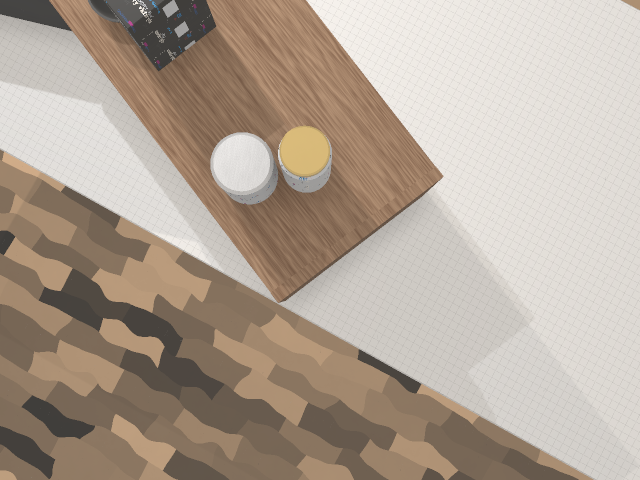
> So how far away from us is the can near (244,168) in this picture? Use a full sentence.
The can near (244,168) has a depth from the camera of 94.1 cm.
> am i right that point (341,57) is further from camera than point (47,80)
No
> Checking: how far is the jar near (305,158) from my camera right now? Use a full sentence.
The camera sees the jar near (305,158) at a depth of 90.9 cm.
> how far is the can near (244,168) from the jar near (305,158) in real life
Use a full sentence.
The segment joining the jar near (305,158) and the can near (244,168) has a length of 7.8 cm.
> Checking: how far is point (229,417) from my camera right now? Use a full sentence.
From the viewpoint of this photo, point (229,417) is 213.0 cm away.
